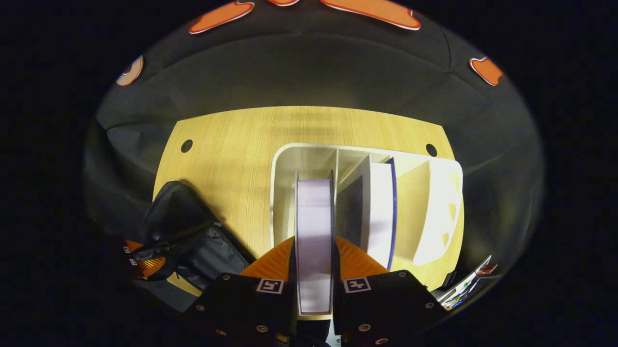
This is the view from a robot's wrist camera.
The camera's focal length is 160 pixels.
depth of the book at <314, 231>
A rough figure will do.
135 mm
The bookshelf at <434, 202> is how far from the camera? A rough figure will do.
198 mm
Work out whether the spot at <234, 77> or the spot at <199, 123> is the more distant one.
the spot at <199, 123>
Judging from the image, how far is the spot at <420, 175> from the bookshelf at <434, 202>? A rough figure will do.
62 mm
